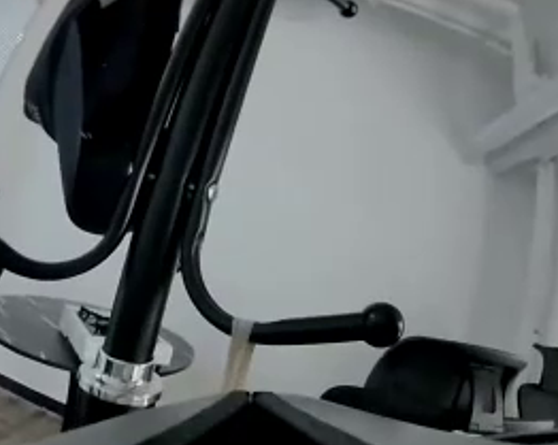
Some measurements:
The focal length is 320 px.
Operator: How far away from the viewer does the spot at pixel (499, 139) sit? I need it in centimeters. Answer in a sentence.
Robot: In this image, the depth of the spot at pixel (499, 139) is roughly 155.2 centimeters.
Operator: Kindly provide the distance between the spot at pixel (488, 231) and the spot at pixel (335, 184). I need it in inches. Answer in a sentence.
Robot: The vector from the spot at pixel (488, 231) to the spot at pixel (335, 184) has a length of 37.1 inches.
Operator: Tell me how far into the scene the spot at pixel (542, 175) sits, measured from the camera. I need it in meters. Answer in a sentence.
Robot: From the viewpoint of this photo, the spot at pixel (542, 175) is 1.470 meters away.
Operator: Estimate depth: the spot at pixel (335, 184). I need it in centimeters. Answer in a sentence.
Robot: The spot at pixel (335, 184) has a depth from the camera of 170.1 centimeters.
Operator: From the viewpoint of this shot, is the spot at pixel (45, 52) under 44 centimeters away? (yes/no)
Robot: yes
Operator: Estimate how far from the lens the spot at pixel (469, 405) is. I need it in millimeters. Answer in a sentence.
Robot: From the lens, the spot at pixel (469, 405) is about 460 millimeters away.
